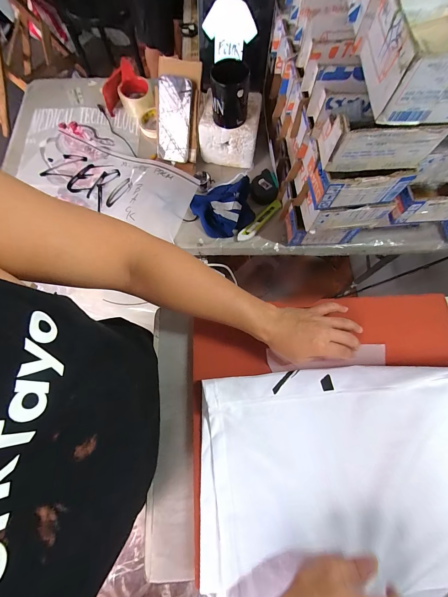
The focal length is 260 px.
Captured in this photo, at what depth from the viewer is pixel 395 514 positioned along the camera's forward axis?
0.352 m

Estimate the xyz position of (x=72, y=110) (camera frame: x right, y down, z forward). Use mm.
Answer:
(-470, -580, 789)

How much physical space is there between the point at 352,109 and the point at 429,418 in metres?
0.484

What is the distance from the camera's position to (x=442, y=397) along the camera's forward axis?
1.330ft

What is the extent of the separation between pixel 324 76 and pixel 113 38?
2385mm

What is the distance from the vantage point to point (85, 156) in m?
0.739

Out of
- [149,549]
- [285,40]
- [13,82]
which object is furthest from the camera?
[13,82]

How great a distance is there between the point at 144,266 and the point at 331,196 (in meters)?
0.349

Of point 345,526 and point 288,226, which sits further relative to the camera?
point 288,226

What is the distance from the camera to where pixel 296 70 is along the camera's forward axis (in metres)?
0.506

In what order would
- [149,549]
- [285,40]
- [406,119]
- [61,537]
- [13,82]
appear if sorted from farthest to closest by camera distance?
[13,82]
[285,40]
[149,549]
[406,119]
[61,537]

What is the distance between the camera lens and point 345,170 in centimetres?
41.1

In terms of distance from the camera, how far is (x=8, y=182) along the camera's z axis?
19.6 cm

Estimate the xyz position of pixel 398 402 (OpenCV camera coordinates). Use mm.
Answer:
(277, 165, 404)

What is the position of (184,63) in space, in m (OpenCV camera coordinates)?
(-0.093, -0.545, 0.592)

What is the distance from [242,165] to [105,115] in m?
0.462

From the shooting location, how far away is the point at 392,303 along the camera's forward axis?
46.3 centimetres

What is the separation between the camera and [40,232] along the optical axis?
8.00 inches

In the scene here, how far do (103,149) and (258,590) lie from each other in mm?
1001

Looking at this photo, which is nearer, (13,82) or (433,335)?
(433,335)

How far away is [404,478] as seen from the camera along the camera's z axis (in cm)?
37.1

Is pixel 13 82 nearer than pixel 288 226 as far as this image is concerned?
No

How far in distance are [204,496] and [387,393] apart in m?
0.321
